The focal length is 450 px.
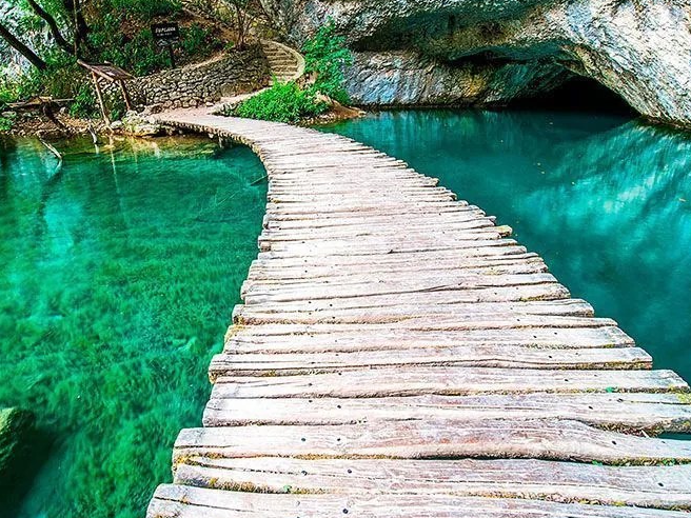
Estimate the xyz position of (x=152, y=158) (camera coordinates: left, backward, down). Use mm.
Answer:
(4928, -11142, -2561)

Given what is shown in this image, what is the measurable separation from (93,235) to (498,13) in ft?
42.6

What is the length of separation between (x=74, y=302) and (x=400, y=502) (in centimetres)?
524

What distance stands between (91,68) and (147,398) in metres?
12.3

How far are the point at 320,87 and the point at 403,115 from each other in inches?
131

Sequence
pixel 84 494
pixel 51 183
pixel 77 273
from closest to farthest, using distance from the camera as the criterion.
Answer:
pixel 84 494
pixel 77 273
pixel 51 183

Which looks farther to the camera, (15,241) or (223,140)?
(223,140)

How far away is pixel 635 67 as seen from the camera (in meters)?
12.5

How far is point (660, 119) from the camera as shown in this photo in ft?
46.1

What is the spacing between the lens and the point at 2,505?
3097 millimetres

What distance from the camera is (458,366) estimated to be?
256 centimetres

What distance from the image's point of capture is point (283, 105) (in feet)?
46.9

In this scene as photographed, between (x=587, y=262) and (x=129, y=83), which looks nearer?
(x=587, y=262)

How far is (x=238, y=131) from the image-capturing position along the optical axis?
9.99 m

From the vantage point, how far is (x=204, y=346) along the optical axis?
4730mm

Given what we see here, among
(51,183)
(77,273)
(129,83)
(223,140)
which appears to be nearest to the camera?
(77,273)

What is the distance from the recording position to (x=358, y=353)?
2688mm

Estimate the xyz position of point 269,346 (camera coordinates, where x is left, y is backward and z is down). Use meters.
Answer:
(0.47, -2.73, 0.53)

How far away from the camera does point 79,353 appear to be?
183 inches

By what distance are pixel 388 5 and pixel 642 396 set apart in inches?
572

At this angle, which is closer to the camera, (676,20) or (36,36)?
(676,20)

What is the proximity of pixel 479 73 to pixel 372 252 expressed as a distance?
17.1 meters

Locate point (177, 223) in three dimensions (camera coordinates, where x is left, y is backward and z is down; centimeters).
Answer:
(289, -759, -61)
